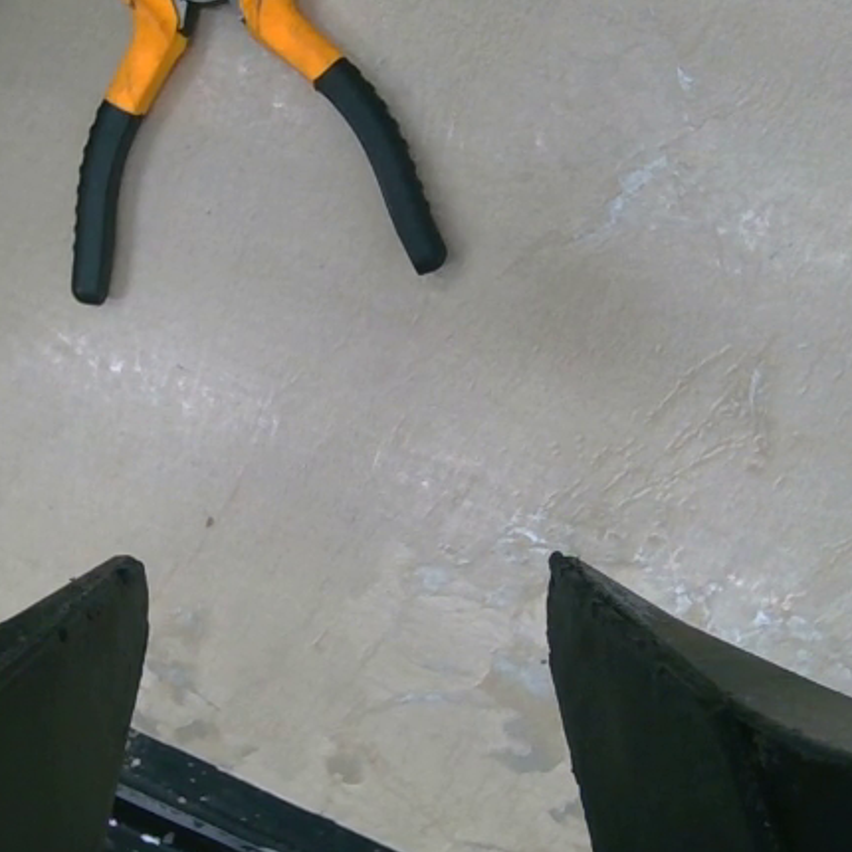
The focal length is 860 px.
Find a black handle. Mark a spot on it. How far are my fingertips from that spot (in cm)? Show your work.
Where the fingertips would meet: pixel (343, 584), depth: about 14.8 cm
Black handle: pixel (341, 84), depth: about 22.5 cm
Forward = object depth - fingertip depth = 22.5 - 14.8 = 7.7 cm
Right of the fingertips: about -0.2 cm
Down from the fingertips: about -11.7 cm
Straight-line distance = sqrt(forward^2 + right^2 + down^2) = sqrt(7.7^2 + (-0.2)^2 + (-11.7)^2) = 14.0 cm
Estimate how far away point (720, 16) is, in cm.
21.4
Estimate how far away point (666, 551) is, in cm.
25.3
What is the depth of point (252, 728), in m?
0.30
